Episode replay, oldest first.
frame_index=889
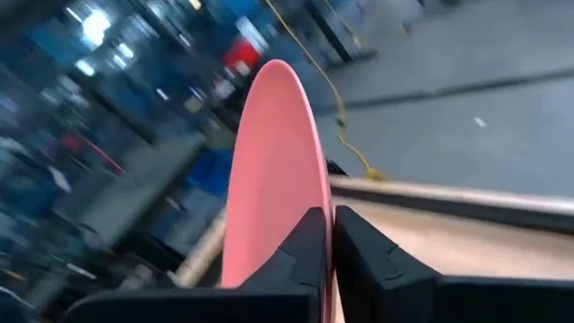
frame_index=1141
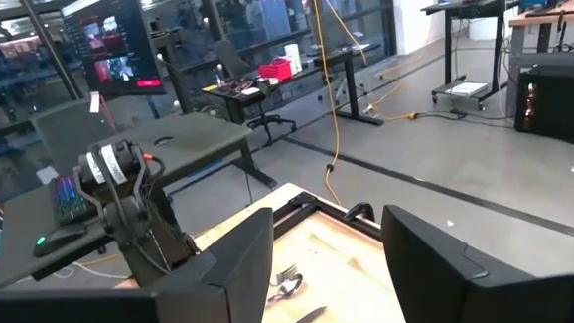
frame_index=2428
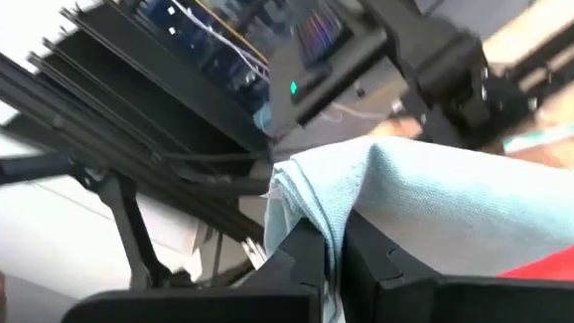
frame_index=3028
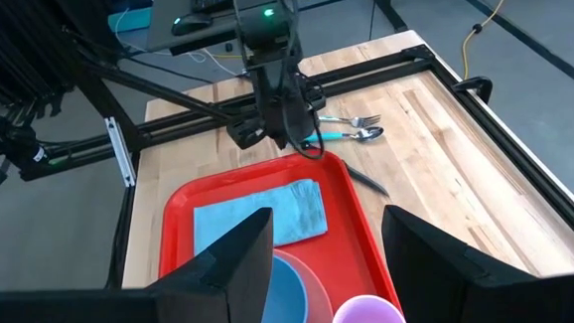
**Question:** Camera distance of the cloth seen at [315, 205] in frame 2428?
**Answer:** Close to 0.3 feet.

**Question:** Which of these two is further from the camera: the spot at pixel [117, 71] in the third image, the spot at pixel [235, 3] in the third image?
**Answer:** My answer is the spot at pixel [235, 3] in the third image.

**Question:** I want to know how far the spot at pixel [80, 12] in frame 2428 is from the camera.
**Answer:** I'd estimate 6.8 feet.

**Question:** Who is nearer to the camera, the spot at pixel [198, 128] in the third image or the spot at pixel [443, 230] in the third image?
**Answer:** It's the spot at pixel [443, 230] in the third image.

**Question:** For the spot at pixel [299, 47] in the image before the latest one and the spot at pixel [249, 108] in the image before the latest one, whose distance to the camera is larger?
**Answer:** The spot at pixel [249, 108] in the image before the latest one lies farther out.

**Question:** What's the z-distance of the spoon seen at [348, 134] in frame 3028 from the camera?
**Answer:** I'd say 2.2 feet.

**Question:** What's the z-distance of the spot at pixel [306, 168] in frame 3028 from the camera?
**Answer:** 2.1 feet or so.

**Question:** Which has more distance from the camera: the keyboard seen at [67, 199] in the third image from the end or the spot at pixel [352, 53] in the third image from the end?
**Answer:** The spot at pixel [352, 53] in the third image from the end is more distant.

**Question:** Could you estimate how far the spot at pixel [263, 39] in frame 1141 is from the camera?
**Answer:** It's about 13.2 feet away.

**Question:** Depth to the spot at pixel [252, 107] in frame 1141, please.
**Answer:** 12.2 feet.

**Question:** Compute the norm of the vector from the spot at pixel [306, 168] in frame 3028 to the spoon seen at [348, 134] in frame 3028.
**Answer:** They're about 0.4 feet apart.

